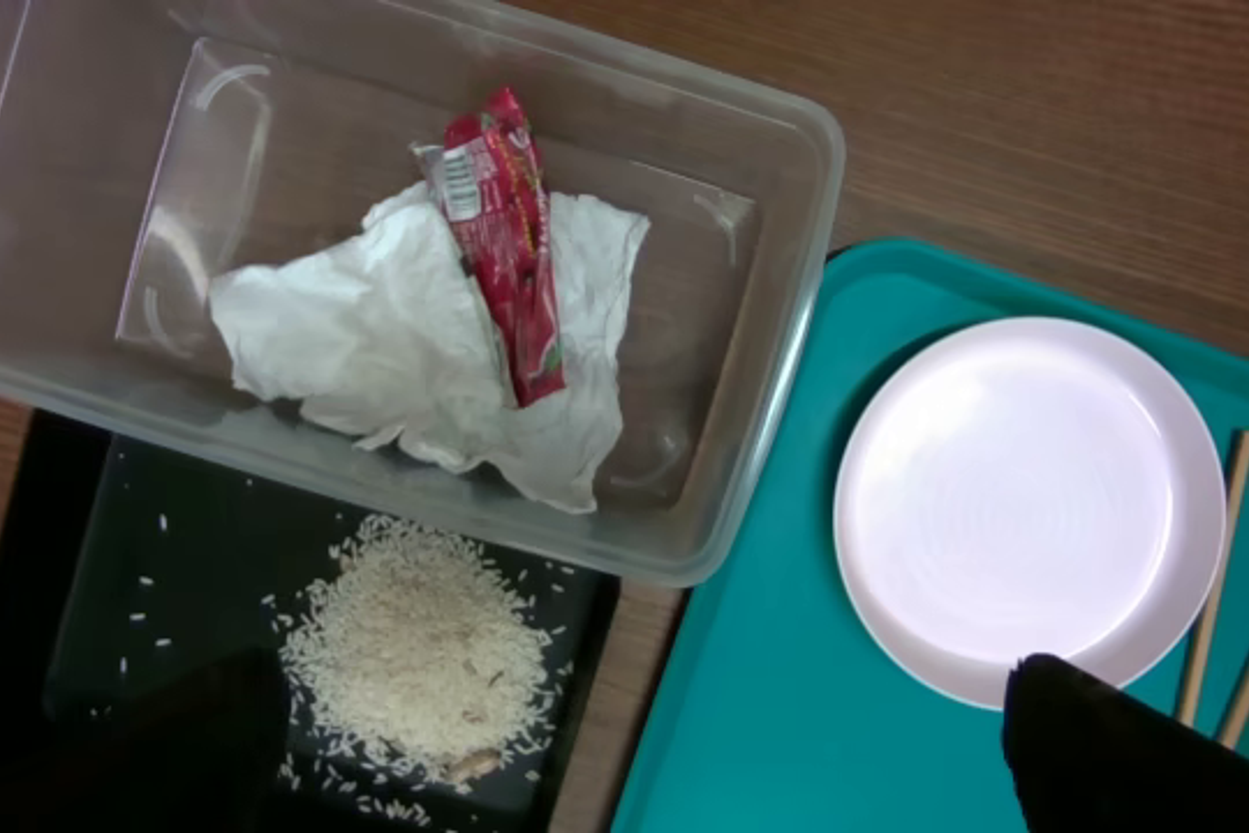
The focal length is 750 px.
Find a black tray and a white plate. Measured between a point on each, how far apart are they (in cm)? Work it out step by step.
Black tray: at (239, 542), depth: about 36.7 cm
White plate: at (1030, 498), depth: about 37.1 cm
Gap across the image: about 39.1 cm
Depth gap = 37.1 - 36.7 = 0.4 cm
Total distance = sqrt(gap across the image^2 + depth gap^2) = sqrt(39.1^2 + 0.4^2) = 39.1 cm
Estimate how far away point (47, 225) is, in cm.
31.2
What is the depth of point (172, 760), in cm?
7.3
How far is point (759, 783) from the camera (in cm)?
37.6
